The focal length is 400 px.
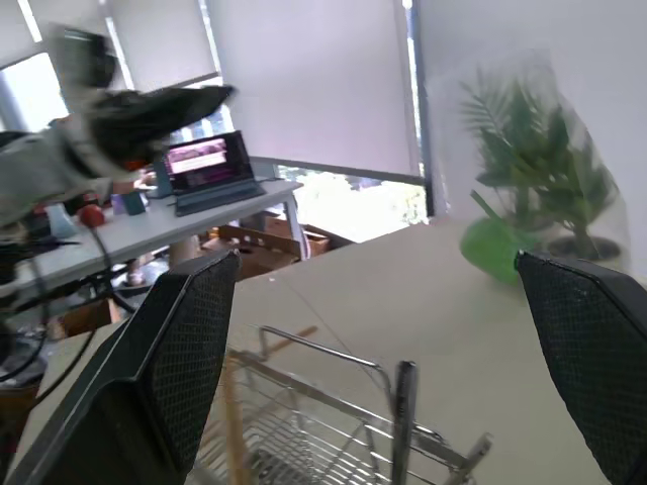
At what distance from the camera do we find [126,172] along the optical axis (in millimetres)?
345

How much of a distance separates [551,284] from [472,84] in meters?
0.533

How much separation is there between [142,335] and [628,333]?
3.10 inches

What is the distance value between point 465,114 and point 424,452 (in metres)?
0.472

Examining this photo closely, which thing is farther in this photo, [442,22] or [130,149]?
[442,22]

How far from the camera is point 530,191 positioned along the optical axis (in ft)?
1.572

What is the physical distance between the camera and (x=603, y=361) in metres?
0.070

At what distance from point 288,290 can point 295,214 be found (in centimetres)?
88.1

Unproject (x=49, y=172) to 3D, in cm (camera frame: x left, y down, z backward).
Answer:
(23.2, -6.0, -34.0)

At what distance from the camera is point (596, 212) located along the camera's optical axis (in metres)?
0.478

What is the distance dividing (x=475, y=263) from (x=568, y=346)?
0.532 meters

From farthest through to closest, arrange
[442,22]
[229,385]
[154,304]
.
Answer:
[442,22]
[229,385]
[154,304]

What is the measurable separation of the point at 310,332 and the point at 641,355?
20.22 inches

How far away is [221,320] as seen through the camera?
89 mm

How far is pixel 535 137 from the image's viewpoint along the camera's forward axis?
0.455 metres

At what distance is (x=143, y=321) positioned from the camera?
0.065m

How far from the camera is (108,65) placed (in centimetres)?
31.5

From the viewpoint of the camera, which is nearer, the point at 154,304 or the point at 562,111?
the point at 154,304

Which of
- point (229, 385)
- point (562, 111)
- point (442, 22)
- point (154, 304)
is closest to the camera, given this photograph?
point (154, 304)

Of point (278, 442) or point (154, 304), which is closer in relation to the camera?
point (154, 304)

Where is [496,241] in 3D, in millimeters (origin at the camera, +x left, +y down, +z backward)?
(-244, 0, -542)

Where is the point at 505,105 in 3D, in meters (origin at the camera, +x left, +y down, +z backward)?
(-0.238, -0.173, -0.502)

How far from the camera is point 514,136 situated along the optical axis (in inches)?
18.83
